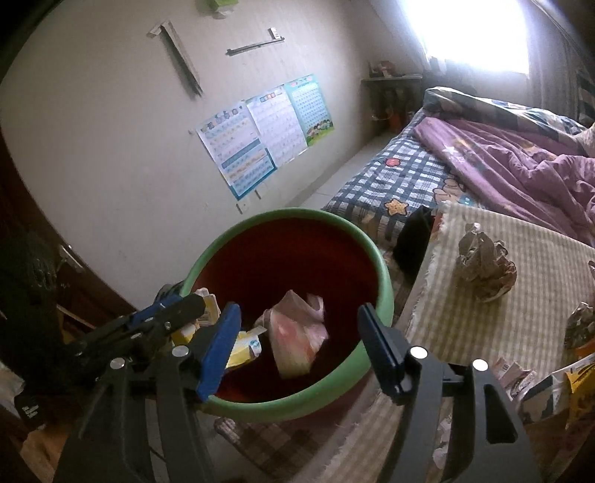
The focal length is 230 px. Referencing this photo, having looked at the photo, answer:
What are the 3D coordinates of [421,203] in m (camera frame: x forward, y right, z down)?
(0.754, 0.459, -0.177)

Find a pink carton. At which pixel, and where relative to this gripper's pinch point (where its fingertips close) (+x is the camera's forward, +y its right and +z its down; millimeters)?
(297, 334), offset (80, -2, 44)

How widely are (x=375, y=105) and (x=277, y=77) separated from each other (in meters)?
1.46

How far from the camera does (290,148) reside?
163.1 cm

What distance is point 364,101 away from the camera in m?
2.08

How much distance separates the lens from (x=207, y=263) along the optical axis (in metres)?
0.28

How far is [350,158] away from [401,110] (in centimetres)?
96.7

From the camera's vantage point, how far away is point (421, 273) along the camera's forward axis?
22.9cm

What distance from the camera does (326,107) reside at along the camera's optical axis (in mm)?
1741

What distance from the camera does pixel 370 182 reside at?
36.26 inches

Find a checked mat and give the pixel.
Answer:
(521, 319)

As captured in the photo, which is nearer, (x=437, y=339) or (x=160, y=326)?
(x=160, y=326)

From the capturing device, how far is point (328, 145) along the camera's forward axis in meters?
1.90

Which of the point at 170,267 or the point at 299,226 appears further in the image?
the point at 170,267

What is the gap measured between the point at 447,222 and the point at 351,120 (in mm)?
2219

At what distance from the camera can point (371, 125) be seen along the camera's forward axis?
7.473 feet

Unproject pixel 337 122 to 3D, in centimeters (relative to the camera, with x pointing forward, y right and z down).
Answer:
(188.6, 36.6, -121.1)

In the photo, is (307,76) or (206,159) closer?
(206,159)

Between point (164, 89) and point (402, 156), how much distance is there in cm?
133.7

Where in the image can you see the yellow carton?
[208, 303]
